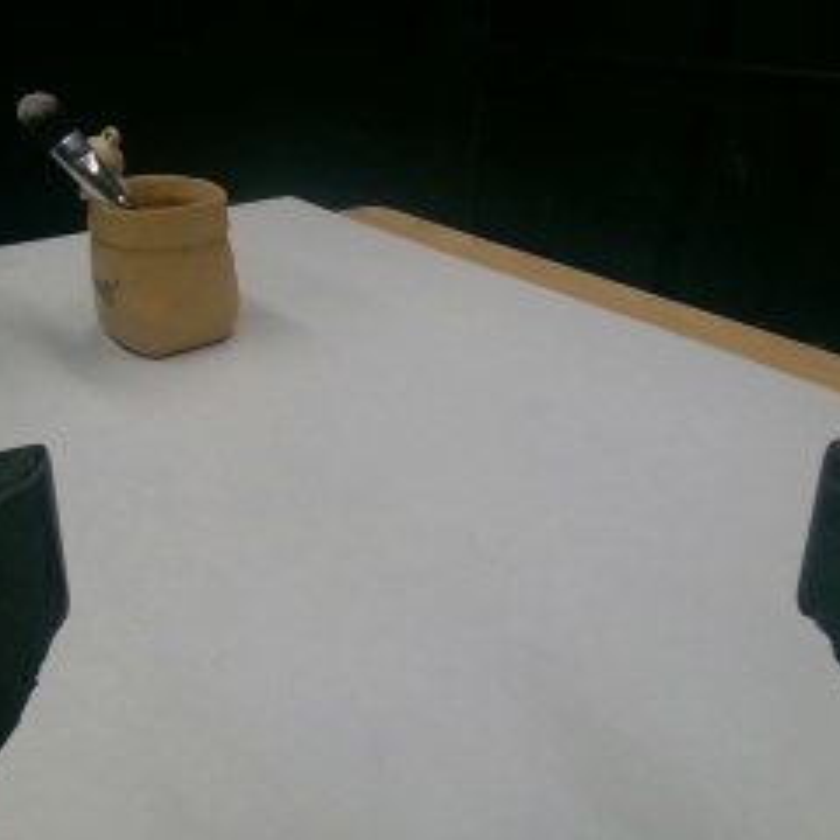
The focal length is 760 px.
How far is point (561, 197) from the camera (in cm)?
162.8
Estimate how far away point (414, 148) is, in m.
1.43
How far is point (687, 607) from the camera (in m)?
0.24
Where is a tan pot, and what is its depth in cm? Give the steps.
Position in the image: (166, 285)
Endpoints: (92, 270), (231, 260)
Span in the image = sqrt((231 - 92)**2 + (270 - 260)**2) = 139 px
Real span ~ 7.1 cm
Distance from the camera = focal length * real span / span in the image = 760 * 7.1 / 139 = 38.8 cm
